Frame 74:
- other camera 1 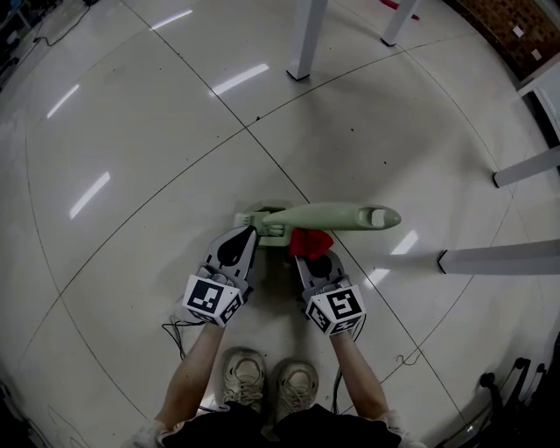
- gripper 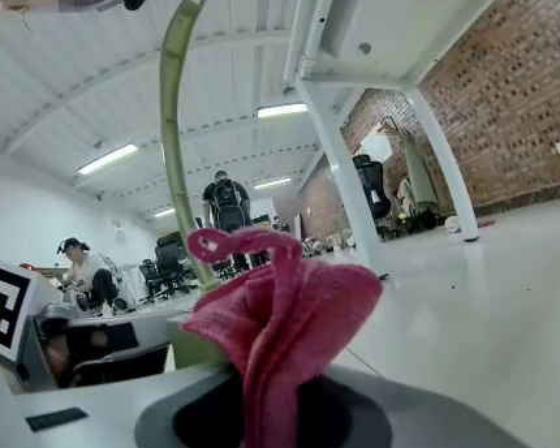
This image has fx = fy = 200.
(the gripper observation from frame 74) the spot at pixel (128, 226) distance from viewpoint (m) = 4.70
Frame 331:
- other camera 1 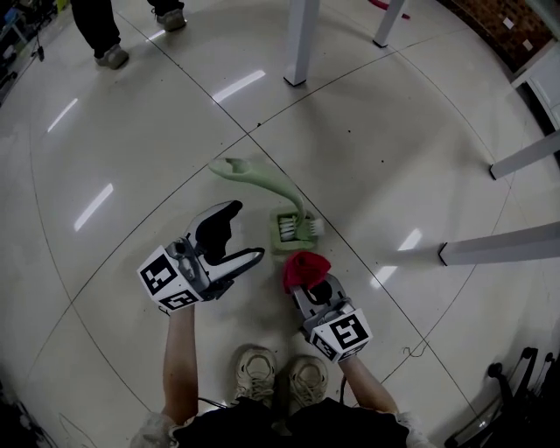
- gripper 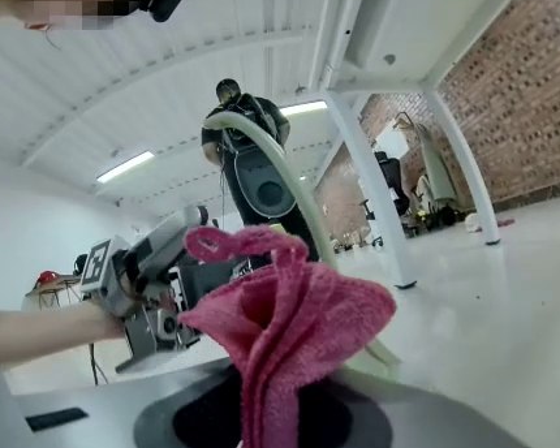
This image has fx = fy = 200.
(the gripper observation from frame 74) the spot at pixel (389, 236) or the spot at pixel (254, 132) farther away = spot at pixel (254, 132)
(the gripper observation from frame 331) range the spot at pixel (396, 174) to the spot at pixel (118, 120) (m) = 4.07
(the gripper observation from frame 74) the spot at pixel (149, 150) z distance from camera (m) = 3.39
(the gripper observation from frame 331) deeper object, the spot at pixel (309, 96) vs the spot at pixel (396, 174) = spot at pixel (309, 96)
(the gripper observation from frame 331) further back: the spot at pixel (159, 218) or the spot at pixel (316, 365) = spot at pixel (159, 218)
